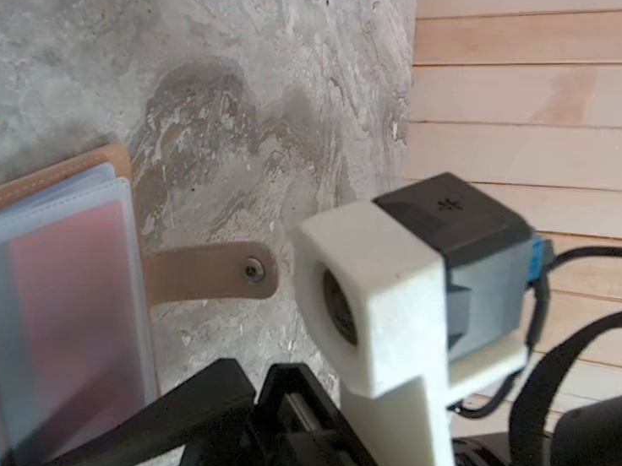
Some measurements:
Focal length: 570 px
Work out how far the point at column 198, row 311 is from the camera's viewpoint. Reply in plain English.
That's 25.7 cm.
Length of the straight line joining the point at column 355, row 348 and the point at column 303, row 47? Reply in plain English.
Somewhere around 25.6 cm.
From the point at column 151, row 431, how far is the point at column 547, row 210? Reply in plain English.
approx 63.1 cm
